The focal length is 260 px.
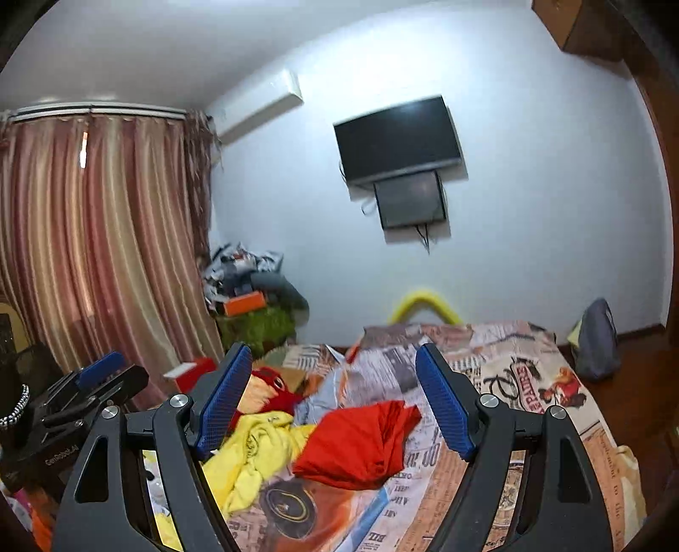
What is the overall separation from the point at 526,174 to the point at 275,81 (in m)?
1.74

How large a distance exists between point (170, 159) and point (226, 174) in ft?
1.74

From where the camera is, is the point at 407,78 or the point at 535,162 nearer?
the point at 535,162

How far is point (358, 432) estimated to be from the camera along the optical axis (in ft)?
1.74

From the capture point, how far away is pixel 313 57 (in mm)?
1395

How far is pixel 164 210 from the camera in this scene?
161.3 centimetres

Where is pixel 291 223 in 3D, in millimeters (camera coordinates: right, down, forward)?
(-291, -412, 1827)

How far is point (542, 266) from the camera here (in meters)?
1.15

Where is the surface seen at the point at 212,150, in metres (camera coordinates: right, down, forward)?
(-1.083, -1.175, 1.980)

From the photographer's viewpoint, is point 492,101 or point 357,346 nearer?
point 357,346

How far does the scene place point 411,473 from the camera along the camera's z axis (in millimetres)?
384

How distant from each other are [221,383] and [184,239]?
6.598 ft

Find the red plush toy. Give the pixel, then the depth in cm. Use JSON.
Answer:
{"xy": [272, 393], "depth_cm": 76.4}

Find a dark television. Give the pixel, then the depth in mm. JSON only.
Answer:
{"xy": [397, 138], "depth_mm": 1298}

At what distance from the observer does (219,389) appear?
8.1cm

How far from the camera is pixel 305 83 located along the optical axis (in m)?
1.49

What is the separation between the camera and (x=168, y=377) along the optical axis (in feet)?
3.33

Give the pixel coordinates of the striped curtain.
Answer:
(102, 238)

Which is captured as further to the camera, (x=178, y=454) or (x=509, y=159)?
(x=509, y=159)

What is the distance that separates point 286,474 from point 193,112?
2.59 m
